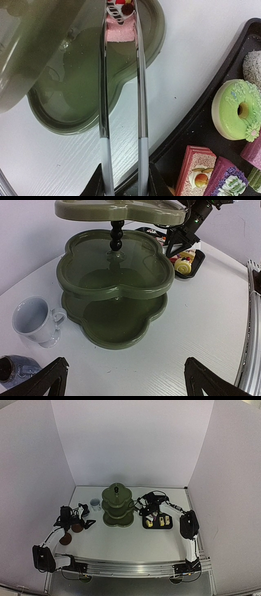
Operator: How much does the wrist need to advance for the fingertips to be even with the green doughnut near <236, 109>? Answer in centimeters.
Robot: 3 centimeters
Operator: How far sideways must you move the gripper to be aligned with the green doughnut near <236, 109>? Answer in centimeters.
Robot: 11 centimeters to the right
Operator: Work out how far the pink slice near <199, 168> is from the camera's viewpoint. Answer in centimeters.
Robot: 11 centimeters
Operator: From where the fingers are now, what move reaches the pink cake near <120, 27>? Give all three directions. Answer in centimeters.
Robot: 1 centimeter to the left, then 9 centimeters up, then 7 centimeters forward
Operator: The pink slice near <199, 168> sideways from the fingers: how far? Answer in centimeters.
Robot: 7 centimeters to the right
